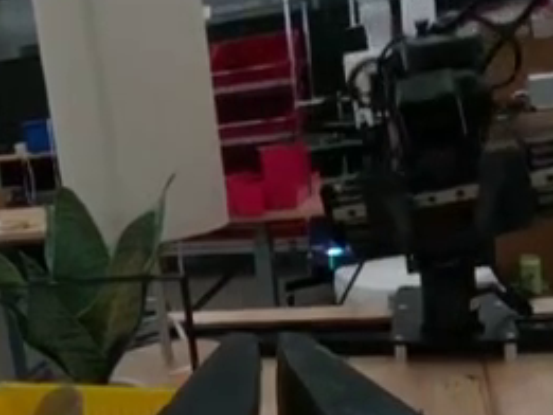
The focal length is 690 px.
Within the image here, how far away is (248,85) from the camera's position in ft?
12.386

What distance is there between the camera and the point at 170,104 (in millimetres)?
629

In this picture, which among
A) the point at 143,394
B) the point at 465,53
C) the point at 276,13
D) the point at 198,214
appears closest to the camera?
the point at 143,394

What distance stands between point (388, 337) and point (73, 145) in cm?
40.8

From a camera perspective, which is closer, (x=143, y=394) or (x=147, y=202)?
(x=143, y=394)

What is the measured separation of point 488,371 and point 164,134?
0.397 m

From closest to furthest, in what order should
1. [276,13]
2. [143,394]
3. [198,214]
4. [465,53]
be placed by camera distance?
[143,394] < [465,53] < [198,214] < [276,13]

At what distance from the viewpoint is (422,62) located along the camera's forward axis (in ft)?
1.786

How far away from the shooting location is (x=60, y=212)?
47.0 cm

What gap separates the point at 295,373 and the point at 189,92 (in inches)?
22.57

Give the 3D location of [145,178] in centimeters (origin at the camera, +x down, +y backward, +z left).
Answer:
(-2.5, -61.2, 11.9)

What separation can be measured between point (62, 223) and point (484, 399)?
0.410m

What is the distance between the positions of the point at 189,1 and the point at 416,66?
225 mm

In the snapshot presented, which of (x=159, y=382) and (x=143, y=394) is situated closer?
(x=143, y=394)

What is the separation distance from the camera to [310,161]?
2540 millimetres

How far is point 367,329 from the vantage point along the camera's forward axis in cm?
81.8

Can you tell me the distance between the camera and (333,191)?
551mm

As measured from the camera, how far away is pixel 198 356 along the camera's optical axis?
2.422 ft

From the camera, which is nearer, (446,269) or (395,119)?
(395,119)

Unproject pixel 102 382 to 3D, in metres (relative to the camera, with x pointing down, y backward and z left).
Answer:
(0.133, -0.506, 0.133)

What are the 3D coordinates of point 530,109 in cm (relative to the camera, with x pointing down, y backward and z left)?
(-33.5, -246.5, -86.6)

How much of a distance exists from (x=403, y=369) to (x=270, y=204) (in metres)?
1.713

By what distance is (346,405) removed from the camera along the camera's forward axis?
0.078m
